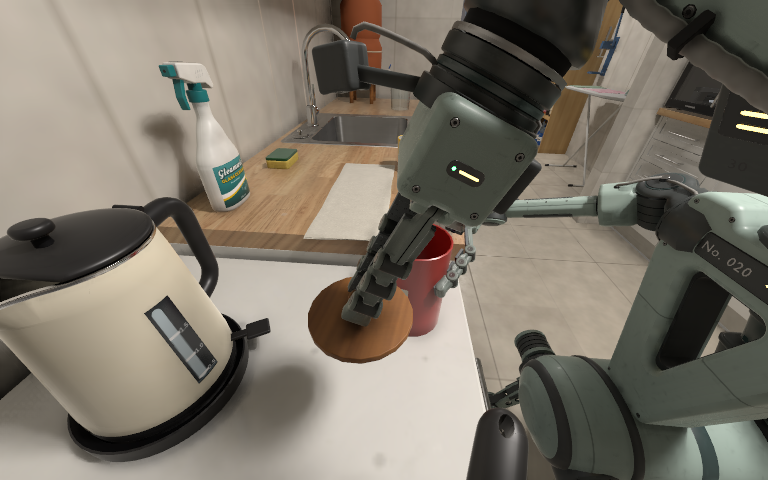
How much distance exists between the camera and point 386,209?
608mm

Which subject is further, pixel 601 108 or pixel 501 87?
pixel 601 108

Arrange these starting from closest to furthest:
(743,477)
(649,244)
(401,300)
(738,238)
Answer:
(401,300)
(738,238)
(743,477)
(649,244)

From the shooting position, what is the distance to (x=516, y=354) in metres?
1.33

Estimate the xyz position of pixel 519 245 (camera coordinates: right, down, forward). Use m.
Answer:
(1.020, 0.041, 2.069)

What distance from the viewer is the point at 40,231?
20.7cm

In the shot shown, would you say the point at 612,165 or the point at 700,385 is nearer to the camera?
the point at 700,385

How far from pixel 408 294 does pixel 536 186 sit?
3.13m

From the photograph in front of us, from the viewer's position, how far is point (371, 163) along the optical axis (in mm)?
851

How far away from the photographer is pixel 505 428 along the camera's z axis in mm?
181

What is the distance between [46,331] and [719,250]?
798 mm

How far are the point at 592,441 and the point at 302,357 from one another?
1.945 feet

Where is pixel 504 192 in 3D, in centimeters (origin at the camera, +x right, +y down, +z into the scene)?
(5.9, -2.3, 13.4)

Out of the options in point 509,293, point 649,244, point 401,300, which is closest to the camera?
point 401,300

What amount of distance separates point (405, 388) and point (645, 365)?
0.52 meters

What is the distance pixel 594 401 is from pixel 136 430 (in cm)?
76.9

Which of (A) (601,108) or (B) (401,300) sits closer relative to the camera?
(B) (401,300)

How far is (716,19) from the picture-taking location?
8.5 cm

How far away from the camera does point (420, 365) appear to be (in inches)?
14.86

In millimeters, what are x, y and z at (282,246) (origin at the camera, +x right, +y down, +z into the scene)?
(-201, 13, 545)

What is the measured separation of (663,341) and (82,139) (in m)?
1.05

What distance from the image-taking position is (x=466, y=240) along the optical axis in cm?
38.8

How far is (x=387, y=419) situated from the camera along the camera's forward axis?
322mm
